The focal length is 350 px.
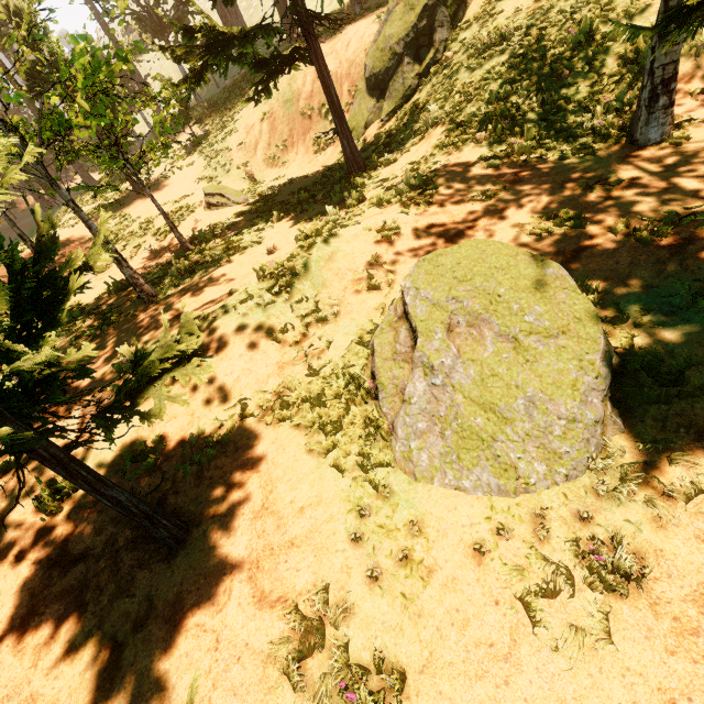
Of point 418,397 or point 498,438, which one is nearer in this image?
point 498,438

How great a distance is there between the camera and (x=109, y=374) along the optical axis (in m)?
7.25

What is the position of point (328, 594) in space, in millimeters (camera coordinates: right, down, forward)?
(-215, 2208, 3205)

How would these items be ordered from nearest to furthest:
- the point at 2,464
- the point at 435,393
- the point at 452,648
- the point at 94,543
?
the point at 452,648, the point at 435,393, the point at 94,543, the point at 2,464

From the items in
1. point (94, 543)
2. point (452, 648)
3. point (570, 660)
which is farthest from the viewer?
point (94, 543)

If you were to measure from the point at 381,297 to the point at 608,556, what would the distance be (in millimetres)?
4646

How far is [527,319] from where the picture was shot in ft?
12.4

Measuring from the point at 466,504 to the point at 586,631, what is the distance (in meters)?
1.18

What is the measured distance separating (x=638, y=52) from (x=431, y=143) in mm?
5252

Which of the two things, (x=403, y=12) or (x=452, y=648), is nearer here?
(x=452, y=648)

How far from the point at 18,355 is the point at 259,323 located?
174 inches

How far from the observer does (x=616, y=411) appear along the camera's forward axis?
3.55m

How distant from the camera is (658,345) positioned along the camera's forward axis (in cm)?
403

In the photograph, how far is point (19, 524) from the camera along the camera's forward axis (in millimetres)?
5238

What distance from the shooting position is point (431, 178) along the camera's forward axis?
8766 mm

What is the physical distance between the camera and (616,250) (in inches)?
210

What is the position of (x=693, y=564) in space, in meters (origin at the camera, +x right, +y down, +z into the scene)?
(2.51, 1.57, 2.59)

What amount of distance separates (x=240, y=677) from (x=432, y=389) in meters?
3.11

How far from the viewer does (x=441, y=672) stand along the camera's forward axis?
259cm

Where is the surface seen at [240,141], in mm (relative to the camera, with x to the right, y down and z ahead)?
(-6096, -11501, 19219)

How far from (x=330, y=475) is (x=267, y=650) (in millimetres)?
1643

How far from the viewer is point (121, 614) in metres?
3.78

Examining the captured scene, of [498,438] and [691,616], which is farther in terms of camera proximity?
[498,438]
